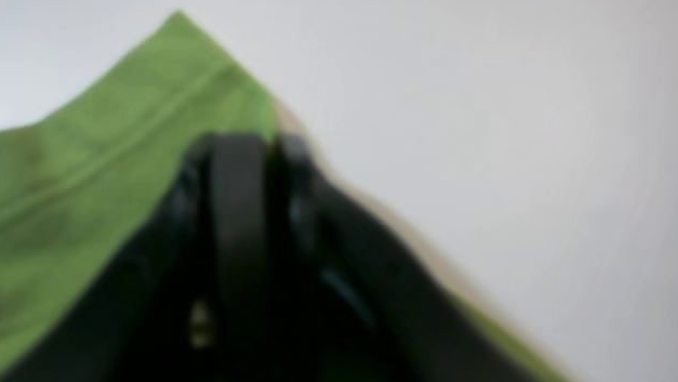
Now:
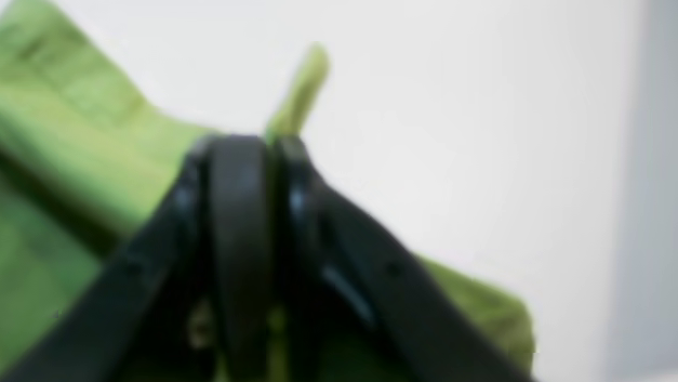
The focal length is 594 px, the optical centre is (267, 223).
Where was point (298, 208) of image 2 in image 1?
on the gripper
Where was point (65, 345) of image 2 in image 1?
on the gripper
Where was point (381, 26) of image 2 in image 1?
[438, 52]
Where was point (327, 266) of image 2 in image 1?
on the gripper
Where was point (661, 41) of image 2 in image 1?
out of view
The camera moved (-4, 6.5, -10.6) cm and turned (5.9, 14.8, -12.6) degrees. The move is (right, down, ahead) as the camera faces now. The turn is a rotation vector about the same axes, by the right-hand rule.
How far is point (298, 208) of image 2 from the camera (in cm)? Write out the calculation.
Match in image 1: it moves with the camera, so can't triangulate
Estimated depth ≈ 9.7 cm
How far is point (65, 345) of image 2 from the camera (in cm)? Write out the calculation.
Match in image 1: it moves with the camera, so can't triangulate
Estimated depth ≈ 7.0 cm
